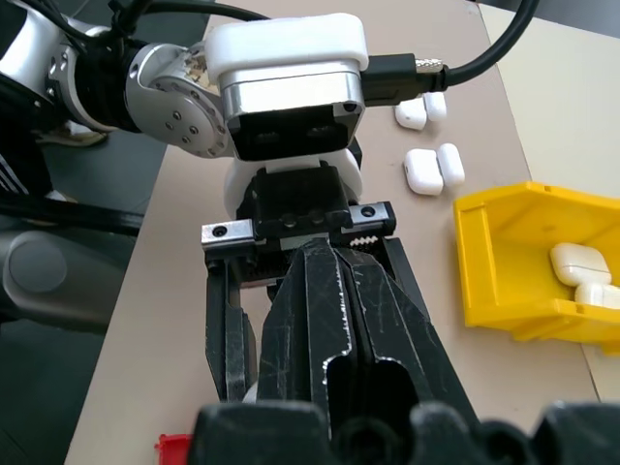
Say whether the point at (494, 293) sits closer to the lens than the point at (337, 341) does. Return a boolean.
=> False
Of the point at (309, 286) and the point at (479, 185), which sits deeper in the scene?
=> The point at (479, 185)
camera distance: the point at (567, 169) less than the point at (351, 223)? Return a boolean.
=> False
The point at (494, 293) to the point at (351, 223), how far?
=> Approx. 185 mm
What's the depth to the point at (445, 122)?
=> Approx. 431 mm
What is the distance between the point at (337, 341) and the point at (479, 185), measured point to point?
=> Approx. 374 mm
